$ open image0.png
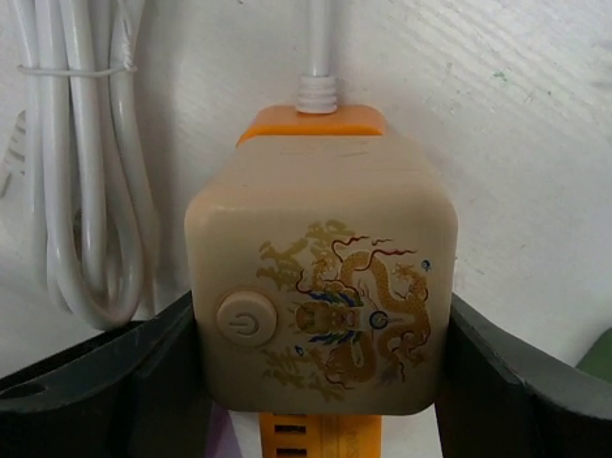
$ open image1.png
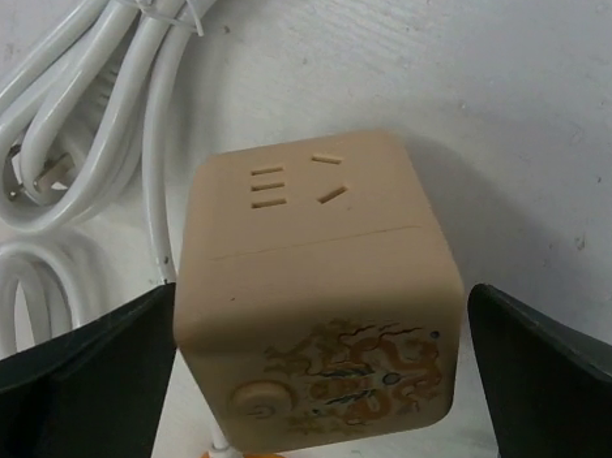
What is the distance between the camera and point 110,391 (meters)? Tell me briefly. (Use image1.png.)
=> Around 0.102 m.
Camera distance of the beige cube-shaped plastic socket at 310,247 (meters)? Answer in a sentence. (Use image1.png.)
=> The camera is 0.109 m from the beige cube-shaped plastic socket at 310,247.
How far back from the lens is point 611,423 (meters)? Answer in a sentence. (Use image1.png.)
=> That's 0.075 m.
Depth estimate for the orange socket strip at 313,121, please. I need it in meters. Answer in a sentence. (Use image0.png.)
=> That's 0.161 m.
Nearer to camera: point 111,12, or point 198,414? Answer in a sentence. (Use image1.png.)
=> Pretty sure it's point 111,12.
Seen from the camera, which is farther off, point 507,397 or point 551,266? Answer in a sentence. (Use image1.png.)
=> Point 551,266 is more distant.
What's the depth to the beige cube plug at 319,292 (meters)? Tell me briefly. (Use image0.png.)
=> Looks like 0.107 m.
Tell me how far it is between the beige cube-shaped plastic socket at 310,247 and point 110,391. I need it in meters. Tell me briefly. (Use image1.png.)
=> Just about 0.049 m.
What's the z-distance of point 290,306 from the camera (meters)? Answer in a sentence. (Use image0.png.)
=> It's roughly 0.108 m from the lens.
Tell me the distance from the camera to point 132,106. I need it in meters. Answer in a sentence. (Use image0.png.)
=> I'd say 0.168 m.
